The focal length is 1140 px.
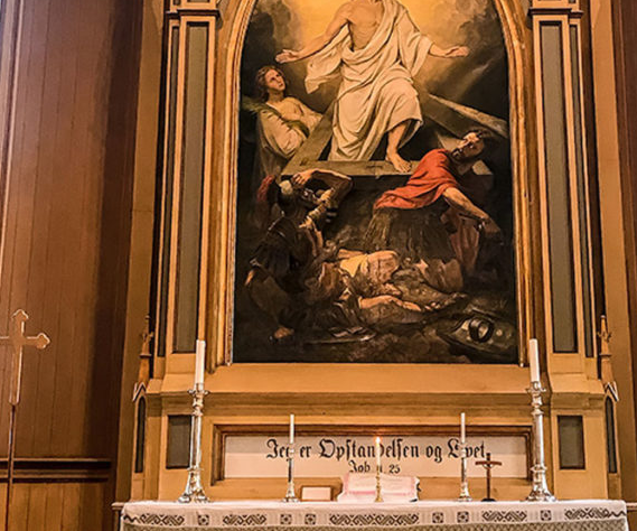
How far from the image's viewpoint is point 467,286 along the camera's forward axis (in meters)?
7.58

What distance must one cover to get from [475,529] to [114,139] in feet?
13.5

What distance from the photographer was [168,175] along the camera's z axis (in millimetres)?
7776

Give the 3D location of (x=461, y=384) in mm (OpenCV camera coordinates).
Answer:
(927, 768, 7400)

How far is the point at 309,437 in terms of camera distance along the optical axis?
7.41 m

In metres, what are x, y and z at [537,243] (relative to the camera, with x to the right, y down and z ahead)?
(1.47, -0.15, 7.58)

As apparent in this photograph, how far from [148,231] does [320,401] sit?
185cm

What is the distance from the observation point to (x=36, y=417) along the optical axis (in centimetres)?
780

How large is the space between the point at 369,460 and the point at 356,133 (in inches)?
87.2

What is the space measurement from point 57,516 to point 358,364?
89.1 inches

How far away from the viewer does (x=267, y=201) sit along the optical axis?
7771mm

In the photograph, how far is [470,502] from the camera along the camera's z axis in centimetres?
594

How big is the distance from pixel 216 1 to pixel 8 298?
2.50m

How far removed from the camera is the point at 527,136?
7.80 metres

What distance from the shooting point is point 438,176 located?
777cm

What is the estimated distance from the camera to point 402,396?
24.2ft

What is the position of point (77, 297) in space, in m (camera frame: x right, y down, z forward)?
(-1.68, 0.22, 8.07)

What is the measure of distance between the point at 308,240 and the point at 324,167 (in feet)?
1.74
